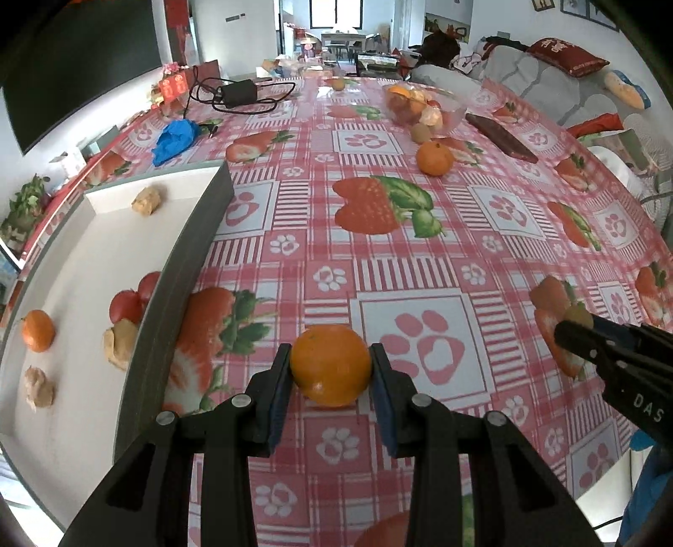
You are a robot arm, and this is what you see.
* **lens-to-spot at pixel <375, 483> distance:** 9.1 cm
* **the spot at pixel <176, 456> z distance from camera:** 5.1 cm
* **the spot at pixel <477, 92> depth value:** 47.7 cm
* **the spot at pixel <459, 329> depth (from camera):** 13.4 cm
